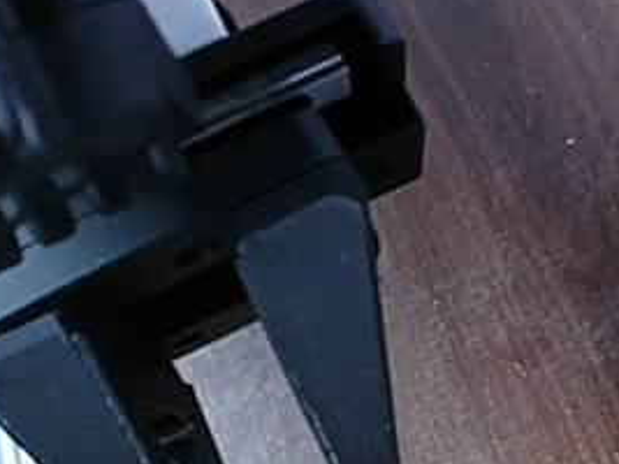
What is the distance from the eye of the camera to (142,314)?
0.437 feet

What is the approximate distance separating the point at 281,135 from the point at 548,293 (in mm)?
296

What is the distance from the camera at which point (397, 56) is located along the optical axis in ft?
0.414

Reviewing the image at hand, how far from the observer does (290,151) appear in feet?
0.383

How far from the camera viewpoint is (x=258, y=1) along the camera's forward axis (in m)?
0.504

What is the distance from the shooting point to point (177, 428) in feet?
0.489

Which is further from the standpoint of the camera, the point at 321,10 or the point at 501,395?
the point at 501,395

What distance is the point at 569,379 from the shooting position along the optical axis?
0.364 meters

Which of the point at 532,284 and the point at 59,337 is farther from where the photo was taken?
the point at 532,284

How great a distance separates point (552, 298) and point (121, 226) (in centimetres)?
30.9

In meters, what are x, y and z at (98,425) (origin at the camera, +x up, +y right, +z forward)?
(-0.028, -0.031, 0.111)

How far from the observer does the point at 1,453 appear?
416mm

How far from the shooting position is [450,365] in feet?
1.250

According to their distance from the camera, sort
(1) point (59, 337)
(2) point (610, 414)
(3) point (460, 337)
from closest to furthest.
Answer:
(1) point (59, 337), (2) point (610, 414), (3) point (460, 337)

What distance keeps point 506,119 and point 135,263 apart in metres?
0.347

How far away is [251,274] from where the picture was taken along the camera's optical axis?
112 millimetres

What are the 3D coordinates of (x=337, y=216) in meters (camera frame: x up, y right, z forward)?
(0.002, 0.004, 0.112)

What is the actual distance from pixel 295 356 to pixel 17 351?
1.61 inches

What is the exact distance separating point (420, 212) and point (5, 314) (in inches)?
12.83

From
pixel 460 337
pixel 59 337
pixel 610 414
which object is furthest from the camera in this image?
pixel 460 337

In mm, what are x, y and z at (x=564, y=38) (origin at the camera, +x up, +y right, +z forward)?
(115, 150, 440)
